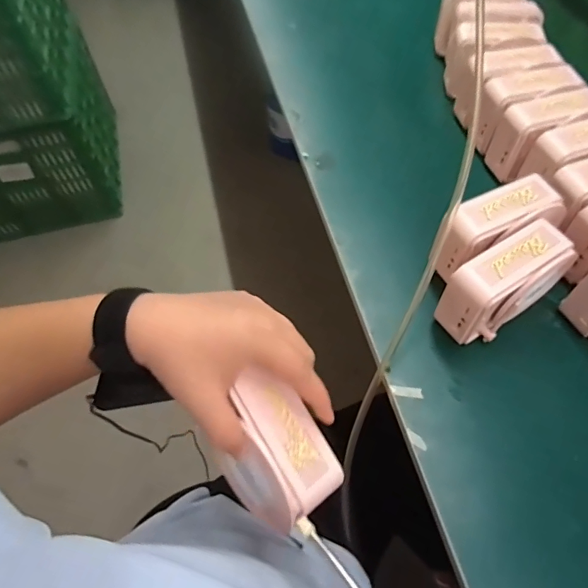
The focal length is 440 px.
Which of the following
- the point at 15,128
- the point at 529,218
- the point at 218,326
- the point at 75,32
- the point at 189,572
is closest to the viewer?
the point at 189,572

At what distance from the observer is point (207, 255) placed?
1.40 m

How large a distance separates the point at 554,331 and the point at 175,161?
76.10 inches

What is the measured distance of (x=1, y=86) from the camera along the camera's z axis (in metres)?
1.14

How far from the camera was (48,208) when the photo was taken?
1482 millimetres

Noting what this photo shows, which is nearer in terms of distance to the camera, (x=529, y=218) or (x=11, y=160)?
(x=529, y=218)

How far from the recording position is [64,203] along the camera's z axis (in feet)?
4.85

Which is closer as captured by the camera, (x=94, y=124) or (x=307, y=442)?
(x=307, y=442)

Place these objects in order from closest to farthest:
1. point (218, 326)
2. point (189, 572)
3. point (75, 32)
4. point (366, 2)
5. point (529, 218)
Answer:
1. point (189, 572)
2. point (218, 326)
3. point (529, 218)
4. point (366, 2)
5. point (75, 32)

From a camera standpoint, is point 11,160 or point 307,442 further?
point 11,160

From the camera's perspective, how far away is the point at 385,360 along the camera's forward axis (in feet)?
1.50

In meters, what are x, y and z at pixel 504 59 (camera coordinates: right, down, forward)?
(0.281, -0.313, 0.570)

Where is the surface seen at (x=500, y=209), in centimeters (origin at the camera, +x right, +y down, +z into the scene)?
(21.1, -8.6, 44.0)

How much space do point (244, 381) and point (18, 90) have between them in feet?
3.99

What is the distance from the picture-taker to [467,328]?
43.5 cm

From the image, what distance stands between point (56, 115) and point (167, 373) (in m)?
1.20

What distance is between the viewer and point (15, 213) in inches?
57.60

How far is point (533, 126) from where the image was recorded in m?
0.51

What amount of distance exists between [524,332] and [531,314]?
1.11 inches

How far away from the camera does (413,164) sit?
3.400ft

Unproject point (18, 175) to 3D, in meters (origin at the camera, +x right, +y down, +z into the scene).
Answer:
(-0.813, -0.351, 1.354)

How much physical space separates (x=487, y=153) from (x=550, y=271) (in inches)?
9.91

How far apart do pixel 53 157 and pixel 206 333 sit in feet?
4.21
